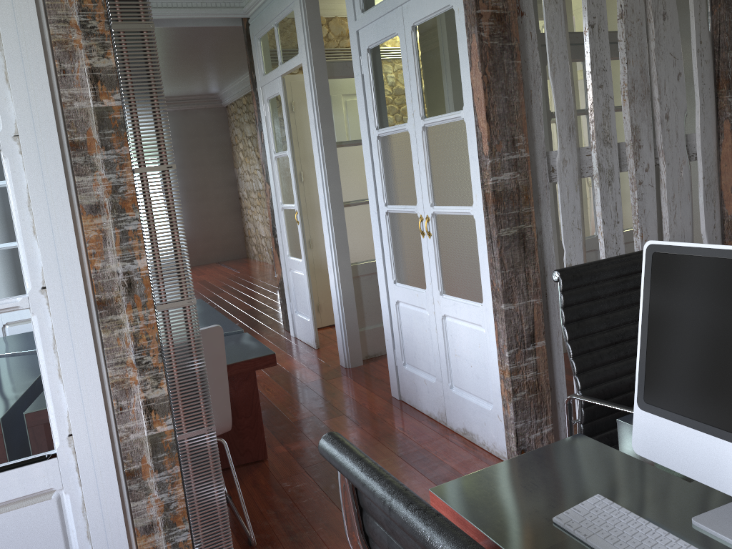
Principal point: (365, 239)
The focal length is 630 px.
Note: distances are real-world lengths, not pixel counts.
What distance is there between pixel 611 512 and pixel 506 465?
0.28 m

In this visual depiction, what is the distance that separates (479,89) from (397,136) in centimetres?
120

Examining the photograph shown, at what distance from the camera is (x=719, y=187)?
2.83m

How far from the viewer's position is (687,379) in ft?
3.73

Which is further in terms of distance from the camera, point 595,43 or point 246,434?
point 246,434

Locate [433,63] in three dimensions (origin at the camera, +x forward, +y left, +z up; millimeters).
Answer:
(2964, -316, 820)

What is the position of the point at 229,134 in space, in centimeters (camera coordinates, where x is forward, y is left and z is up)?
(1157, 249, 191)

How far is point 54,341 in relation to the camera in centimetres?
176

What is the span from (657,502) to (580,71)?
538 cm

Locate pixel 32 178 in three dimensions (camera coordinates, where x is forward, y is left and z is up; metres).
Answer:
(1.71, 0.90, 0.16)

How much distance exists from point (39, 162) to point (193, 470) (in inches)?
38.9

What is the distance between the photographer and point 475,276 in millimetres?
2924

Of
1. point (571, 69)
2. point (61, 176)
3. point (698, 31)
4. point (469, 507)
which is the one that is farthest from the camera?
point (698, 31)

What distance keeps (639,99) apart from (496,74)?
74 cm

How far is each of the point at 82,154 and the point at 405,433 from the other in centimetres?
227

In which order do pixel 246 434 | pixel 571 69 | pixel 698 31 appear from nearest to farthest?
pixel 571 69 < pixel 698 31 < pixel 246 434

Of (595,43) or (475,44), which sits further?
(595,43)

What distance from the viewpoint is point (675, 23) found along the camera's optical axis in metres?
2.63

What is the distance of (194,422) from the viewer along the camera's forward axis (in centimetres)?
190

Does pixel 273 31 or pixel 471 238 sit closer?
pixel 471 238

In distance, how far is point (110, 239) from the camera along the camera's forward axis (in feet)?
5.87

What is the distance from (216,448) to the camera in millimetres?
1927

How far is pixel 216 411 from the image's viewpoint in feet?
7.80
